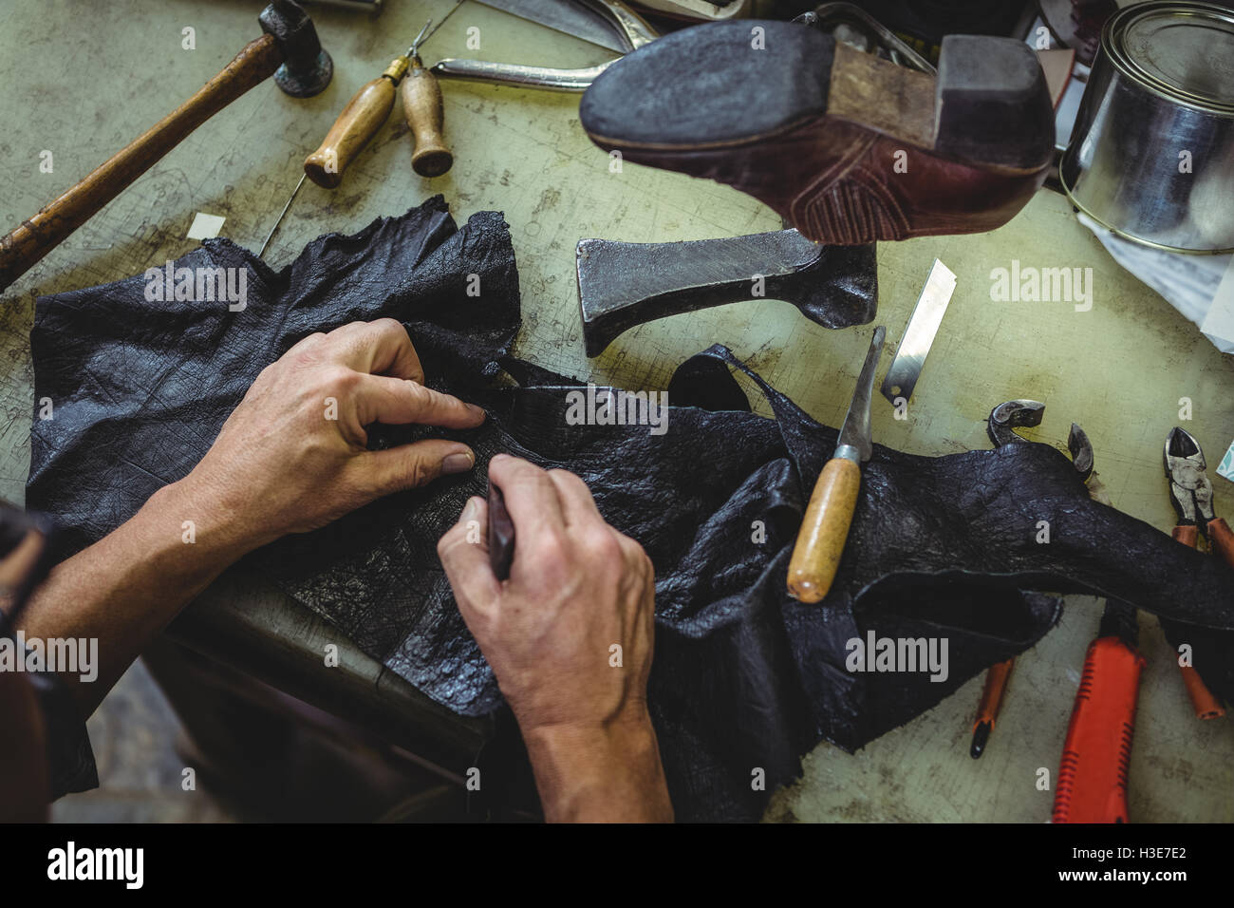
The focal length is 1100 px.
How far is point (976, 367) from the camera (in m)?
0.859
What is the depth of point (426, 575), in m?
0.755
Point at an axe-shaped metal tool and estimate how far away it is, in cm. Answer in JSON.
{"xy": [720, 279], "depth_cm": 80.8}
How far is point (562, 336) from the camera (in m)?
0.882
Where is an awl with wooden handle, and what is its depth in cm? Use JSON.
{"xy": [835, 493], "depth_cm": 69.5}
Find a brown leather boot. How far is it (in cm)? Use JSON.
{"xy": [834, 127], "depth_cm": 61.4}
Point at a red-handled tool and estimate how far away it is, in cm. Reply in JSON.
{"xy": [1189, 534], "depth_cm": 76.7}
